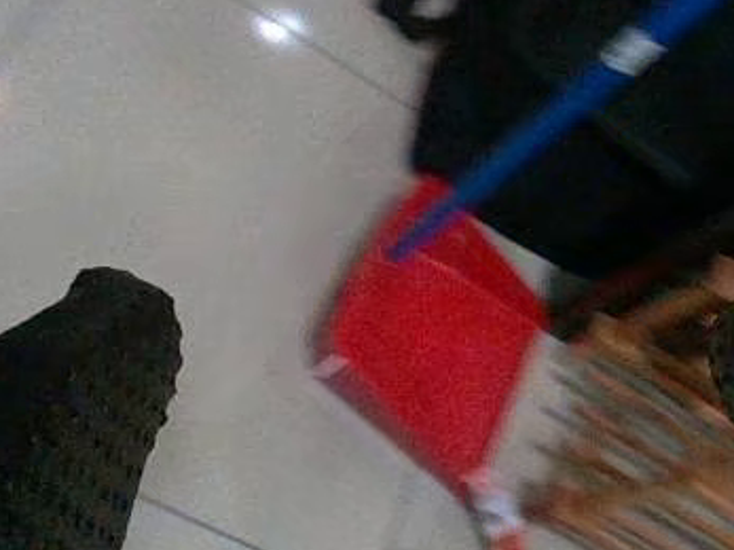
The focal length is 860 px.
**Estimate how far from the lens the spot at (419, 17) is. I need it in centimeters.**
97.5 cm.

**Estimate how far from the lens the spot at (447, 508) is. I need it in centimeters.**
81.7 cm.

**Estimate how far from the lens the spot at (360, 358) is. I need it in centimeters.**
79.7 cm.

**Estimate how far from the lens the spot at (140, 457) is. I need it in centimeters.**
9.2 cm.

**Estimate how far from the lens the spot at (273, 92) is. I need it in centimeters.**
89.1 cm.

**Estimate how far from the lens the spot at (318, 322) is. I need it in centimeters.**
82.6 cm.

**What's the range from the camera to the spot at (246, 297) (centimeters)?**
80.5 cm.

